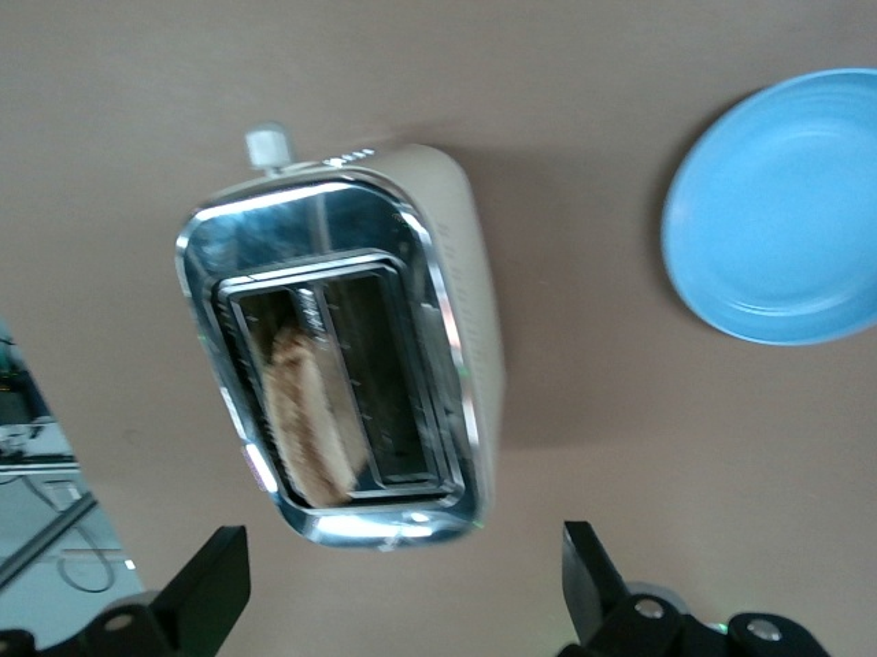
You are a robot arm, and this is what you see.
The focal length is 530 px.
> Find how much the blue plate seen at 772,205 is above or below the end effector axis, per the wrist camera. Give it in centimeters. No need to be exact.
Up by 14 centimetres.
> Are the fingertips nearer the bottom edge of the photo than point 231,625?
No.
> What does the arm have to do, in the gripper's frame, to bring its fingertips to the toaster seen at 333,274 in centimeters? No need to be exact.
Left by 5 centimetres / up by 8 centimetres / forward by 13 centimetres.
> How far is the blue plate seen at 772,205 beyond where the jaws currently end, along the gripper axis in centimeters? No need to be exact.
24 centimetres.
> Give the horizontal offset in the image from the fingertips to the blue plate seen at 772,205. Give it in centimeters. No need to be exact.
Right by 26 centimetres.
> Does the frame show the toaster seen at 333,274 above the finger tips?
Yes.
